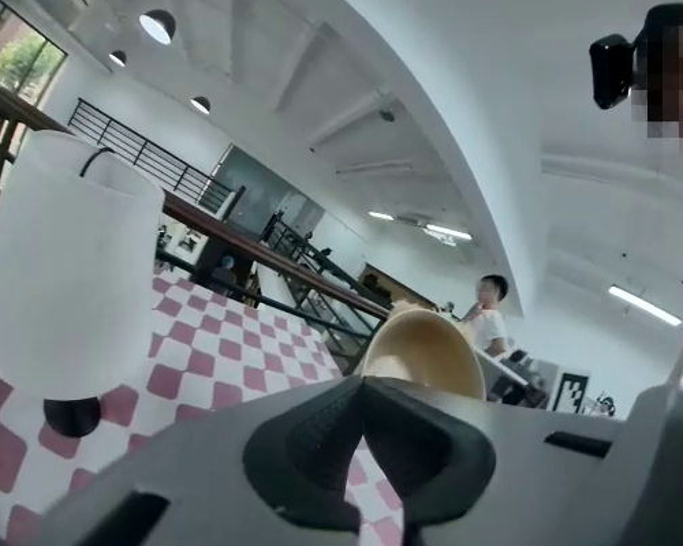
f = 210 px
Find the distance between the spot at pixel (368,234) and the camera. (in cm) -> The depth is 697.7cm.
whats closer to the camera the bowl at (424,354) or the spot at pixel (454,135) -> That would be the bowl at (424,354).
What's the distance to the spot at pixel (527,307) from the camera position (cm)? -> Roughly 308.4cm from the viewpoint.
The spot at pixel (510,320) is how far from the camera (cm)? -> 342.8cm.
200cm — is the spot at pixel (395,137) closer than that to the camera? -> nope
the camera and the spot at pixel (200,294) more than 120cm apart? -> nope
